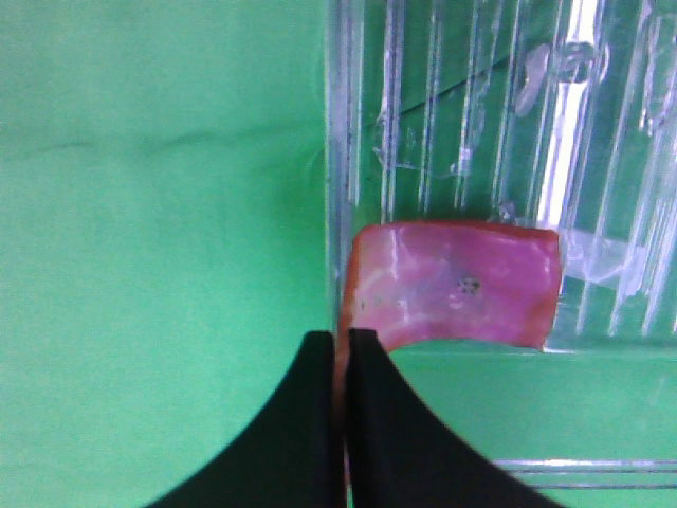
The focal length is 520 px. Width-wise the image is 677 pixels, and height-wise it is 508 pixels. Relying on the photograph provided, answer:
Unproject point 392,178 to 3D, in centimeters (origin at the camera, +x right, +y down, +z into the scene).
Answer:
(1.7, -1.6, 15.9)

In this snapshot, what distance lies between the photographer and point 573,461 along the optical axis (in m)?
0.196

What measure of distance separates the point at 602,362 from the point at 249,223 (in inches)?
5.03

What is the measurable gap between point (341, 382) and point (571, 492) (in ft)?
0.481

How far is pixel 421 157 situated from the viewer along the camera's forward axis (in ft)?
0.511

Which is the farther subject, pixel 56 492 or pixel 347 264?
pixel 56 492

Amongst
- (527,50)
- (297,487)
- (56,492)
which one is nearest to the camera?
(297,487)

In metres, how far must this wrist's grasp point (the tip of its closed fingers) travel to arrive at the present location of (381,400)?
0.035

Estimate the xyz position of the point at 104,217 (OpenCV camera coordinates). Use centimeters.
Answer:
(-7.4, -0.4, 16.9)

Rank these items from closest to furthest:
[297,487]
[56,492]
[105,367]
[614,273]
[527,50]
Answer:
[297,487] < [527,50] < [614,273] < [105,367] < [56,492]

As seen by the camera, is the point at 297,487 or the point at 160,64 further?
the point at 160,64

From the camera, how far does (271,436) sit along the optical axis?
0.076 meters

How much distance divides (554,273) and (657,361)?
0.058 meters

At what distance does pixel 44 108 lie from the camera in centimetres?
15.7

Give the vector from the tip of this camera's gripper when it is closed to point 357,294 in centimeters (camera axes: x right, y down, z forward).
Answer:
(0.6, -1.2, 3.6)

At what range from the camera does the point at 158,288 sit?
0.177 meters

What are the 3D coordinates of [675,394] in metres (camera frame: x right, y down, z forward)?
(0.117, 0.057, 0.182)

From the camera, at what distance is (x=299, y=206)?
16.4 centimetres

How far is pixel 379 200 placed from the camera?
0.161m

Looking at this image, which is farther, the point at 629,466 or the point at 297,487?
the point at 629,466

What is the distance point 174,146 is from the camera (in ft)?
0.521

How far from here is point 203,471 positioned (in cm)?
6.8

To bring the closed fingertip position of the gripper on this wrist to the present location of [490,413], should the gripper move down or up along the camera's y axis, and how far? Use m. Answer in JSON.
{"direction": "down", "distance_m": 0.034}

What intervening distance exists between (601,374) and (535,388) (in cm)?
2.2

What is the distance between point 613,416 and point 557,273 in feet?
0.228

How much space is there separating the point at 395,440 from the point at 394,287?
0.291 ft

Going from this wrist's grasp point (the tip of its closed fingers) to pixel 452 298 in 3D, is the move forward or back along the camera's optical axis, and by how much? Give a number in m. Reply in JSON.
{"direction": "forward", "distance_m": 0.044}
